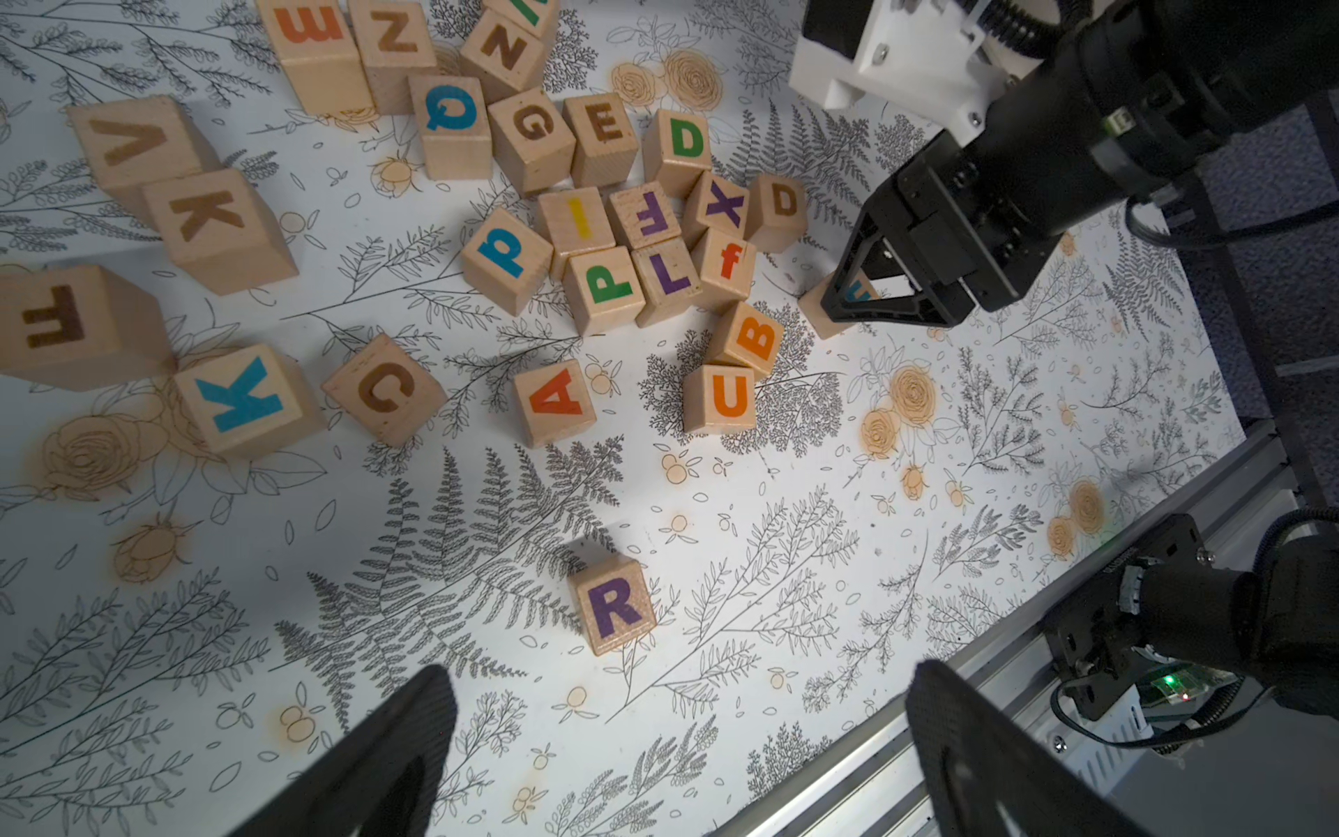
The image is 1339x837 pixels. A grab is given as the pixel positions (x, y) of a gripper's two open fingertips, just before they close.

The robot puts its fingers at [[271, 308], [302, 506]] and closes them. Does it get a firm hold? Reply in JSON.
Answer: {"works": true}

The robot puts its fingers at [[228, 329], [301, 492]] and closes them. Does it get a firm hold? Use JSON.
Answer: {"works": true}

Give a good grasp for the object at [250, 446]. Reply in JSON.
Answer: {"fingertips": [[270, 307], [279, 514]]}

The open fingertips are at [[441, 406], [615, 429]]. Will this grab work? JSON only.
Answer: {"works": false, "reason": "blocked"}

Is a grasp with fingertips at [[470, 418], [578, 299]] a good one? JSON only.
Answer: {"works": false, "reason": "slips"}

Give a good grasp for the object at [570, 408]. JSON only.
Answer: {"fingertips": [[494, 428], [601, 393]]}

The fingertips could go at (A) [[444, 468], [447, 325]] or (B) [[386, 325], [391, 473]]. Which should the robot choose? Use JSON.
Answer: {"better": "B", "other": "slips"}

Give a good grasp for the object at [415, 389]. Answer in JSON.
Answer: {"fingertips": [[345, 353], [444, 442]]}

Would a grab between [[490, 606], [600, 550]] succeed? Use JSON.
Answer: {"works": false, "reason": "finger_hits_object"}

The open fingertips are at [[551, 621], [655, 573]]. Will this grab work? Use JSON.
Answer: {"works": true}

